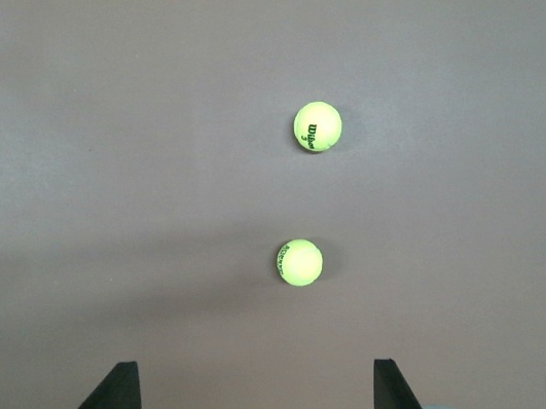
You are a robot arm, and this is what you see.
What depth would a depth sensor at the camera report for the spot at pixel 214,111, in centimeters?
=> It's 60.3 cm away.
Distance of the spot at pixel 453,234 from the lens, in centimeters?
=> 60.9 cm from the camera.
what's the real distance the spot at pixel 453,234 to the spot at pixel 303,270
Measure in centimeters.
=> I get 24.8 cm.
